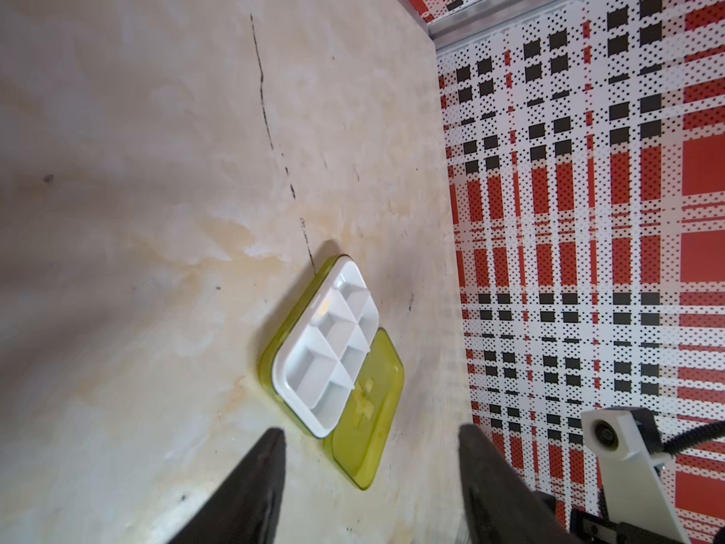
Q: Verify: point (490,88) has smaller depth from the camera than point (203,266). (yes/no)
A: No
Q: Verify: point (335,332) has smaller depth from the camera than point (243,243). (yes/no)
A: No
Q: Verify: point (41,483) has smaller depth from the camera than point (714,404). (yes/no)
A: Yes
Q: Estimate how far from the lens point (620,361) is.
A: About 48.7 centimeters
